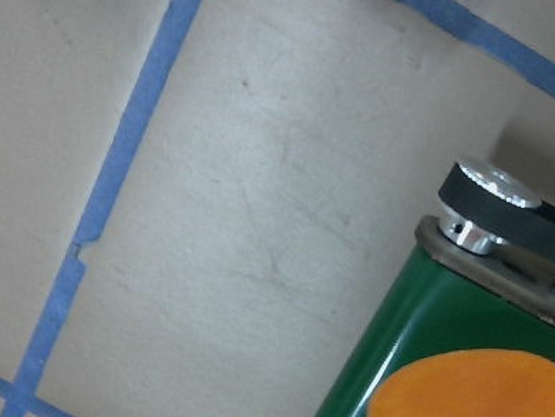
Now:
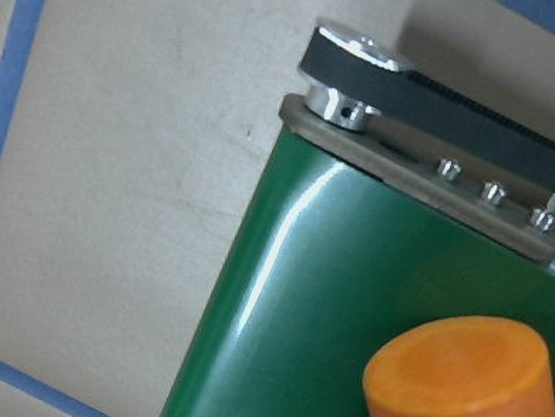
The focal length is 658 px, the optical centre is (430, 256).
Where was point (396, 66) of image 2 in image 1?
[527, 203]
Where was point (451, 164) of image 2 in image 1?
out of view
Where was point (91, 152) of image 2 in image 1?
[192, 235]
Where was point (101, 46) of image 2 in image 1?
[211, 139]
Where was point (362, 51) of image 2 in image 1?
[498, 191]
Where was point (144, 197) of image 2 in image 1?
[240, 277]
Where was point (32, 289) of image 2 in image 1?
[121, 357]
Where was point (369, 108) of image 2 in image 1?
[499, 240]
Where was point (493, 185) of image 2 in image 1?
out of view
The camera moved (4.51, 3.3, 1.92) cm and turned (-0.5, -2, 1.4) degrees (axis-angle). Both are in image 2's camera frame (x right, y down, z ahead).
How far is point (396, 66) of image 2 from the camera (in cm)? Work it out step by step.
In image 1: (527, 203)
Lens distortion: small
Corrected for the turn = (527, 203) rotated by (0.5, 2, -1.4) degrees = (549, 194)
Disparity in x = 549 - 396 = 153 px
Pixels from centre = 549 - 430 = 119 px
Depth = (focal length * move right - pixels from centre * move ahead) / disparity = (658 * 4.51 - 119 * 1.92) / 153 = (2967.58 - 228.48) / 153 = 2739.1 / 153 = 17.9 cm
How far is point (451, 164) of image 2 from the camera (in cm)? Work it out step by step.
In image 1: out of view, so can't triangulate
Depth by eye ~ 18.9 cm
